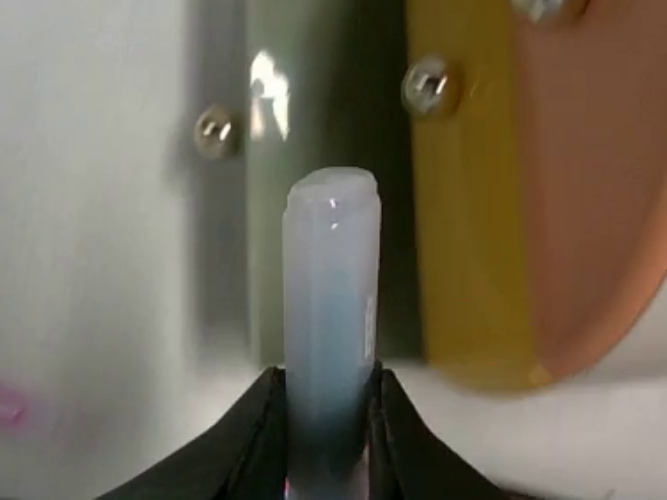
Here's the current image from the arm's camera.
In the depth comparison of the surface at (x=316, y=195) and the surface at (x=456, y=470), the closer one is the surface at (x=456, y=470).
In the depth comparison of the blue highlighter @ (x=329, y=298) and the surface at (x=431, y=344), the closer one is the blue highlighter @ (x=329, y=298).
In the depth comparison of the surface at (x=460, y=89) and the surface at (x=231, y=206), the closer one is the surface at (x=460, y=89).
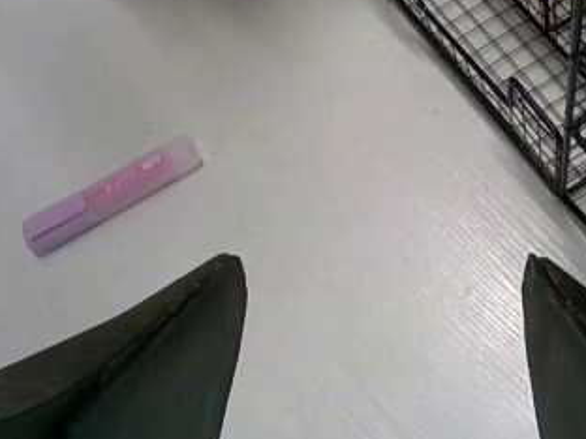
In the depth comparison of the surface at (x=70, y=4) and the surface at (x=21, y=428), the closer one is the surface at (x=21, y=428).
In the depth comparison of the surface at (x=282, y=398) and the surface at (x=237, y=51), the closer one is the surface at (x=282, y=398).
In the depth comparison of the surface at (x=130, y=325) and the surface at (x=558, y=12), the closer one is the surface at (x=130, y=325).
